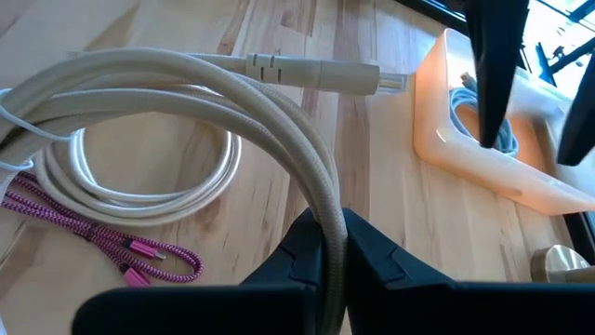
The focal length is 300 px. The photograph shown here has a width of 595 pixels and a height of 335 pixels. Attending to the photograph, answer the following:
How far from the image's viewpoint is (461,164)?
36.1 cm

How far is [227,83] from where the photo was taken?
0.08 m

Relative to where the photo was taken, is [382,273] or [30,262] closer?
[382,273]

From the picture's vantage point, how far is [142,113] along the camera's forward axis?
270 millimetres

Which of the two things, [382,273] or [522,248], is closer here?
[382,273]

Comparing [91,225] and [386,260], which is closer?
[386,260]

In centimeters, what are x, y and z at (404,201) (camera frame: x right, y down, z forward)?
(11.3, 3.6, 33.7)

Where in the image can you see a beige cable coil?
(186, 101)

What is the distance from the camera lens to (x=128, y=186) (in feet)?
0.79

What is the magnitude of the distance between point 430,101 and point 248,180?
9.51 inches

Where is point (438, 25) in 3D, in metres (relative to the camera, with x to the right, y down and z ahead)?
(0.246, -0.263, 0.546)

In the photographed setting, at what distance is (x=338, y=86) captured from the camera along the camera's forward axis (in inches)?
3.98

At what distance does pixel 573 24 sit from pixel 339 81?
15.321 ft

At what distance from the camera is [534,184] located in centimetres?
35.7

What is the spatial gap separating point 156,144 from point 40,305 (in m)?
0.14

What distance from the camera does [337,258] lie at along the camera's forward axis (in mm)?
81

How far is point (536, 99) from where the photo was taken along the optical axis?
1.527 feet

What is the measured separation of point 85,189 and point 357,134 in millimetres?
270
